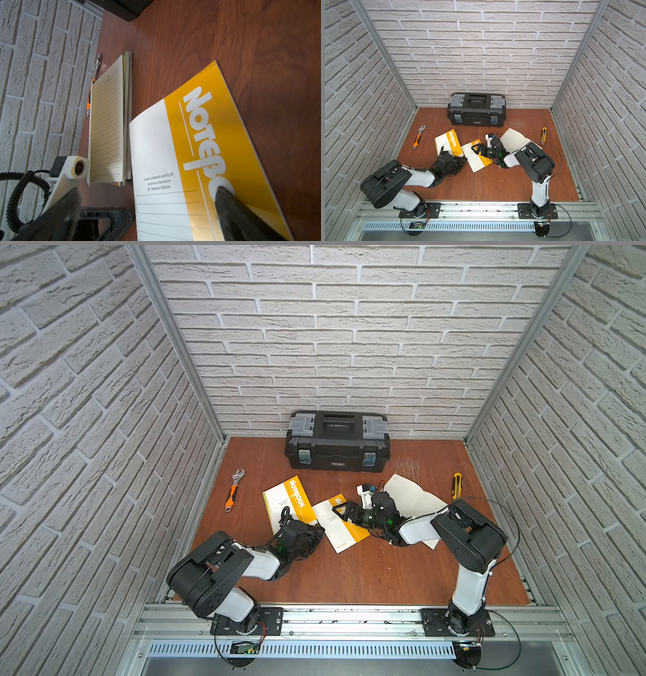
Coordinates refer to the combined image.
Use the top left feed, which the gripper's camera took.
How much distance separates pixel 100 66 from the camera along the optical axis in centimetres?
42.8

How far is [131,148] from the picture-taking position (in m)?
0.20

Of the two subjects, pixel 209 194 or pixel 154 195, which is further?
pixel 154 195

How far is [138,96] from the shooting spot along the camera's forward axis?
0.687 feet

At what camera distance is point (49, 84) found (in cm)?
48.4

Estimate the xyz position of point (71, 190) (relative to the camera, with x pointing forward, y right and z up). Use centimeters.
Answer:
(8.4, -5.8, -4.3)

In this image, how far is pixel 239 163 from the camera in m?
0.10

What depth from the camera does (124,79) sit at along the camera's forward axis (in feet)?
0.74

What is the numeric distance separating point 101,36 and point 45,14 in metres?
0.22

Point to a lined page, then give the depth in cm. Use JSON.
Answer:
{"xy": [106, 125], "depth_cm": 23.4}

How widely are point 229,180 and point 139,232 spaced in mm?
124

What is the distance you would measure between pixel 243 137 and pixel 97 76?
458 mm

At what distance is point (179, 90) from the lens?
0.15 metres

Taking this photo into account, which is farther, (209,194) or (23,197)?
(23,197)

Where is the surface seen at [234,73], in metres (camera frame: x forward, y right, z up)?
(0.107, 0.055, 0.033)

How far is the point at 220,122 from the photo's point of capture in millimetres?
109

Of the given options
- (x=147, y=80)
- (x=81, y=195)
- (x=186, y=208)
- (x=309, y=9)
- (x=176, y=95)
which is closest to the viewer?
(x=309, y=9)

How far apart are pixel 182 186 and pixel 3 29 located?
0.68 meters
